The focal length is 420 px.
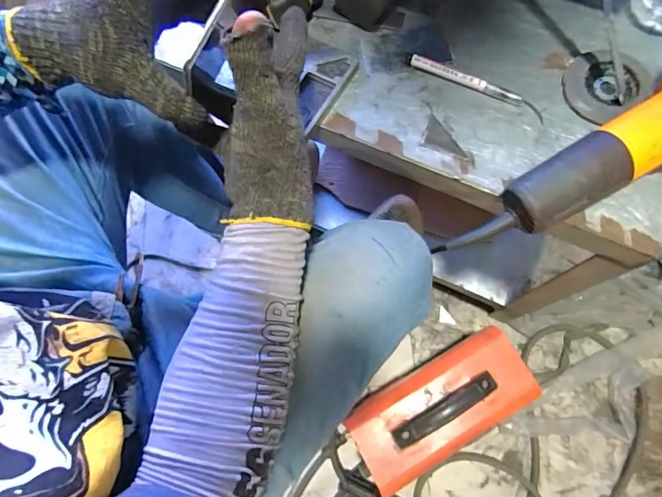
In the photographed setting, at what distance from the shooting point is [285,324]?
0.31 meters

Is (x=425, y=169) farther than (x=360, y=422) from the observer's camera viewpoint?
No

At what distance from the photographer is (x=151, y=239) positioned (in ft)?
3.43

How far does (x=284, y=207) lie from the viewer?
304 mm

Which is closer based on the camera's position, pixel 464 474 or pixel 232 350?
pixel 232 350

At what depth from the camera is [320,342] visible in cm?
34.8

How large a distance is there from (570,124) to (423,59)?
0.561 feet

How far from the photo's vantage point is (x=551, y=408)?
0.81 m

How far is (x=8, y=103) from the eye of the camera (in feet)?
1.17

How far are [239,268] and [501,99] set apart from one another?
32.9 cm

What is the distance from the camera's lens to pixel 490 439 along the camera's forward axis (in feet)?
2.68

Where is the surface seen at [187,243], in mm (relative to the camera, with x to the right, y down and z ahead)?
(-335, -11, 1032)

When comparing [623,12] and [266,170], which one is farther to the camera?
[623,12]

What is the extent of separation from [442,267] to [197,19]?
1.873 ft

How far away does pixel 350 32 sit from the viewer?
1.605 feet

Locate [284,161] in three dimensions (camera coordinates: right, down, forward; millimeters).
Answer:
(-31, -61, 298)

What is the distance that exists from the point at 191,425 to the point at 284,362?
71mm

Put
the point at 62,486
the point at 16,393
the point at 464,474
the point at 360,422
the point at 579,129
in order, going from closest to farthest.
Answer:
the point at 62,486 → the point at 16,393 → the point at 579,129 → the point at 360,422 → the point at 464,474

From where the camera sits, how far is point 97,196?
0.49 metres

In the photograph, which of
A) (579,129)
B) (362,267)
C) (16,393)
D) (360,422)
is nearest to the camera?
(16,393)

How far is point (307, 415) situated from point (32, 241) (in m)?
0.32

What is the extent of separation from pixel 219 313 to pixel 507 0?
18.55 inches

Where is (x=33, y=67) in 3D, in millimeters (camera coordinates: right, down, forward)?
(-216, -133, 331)
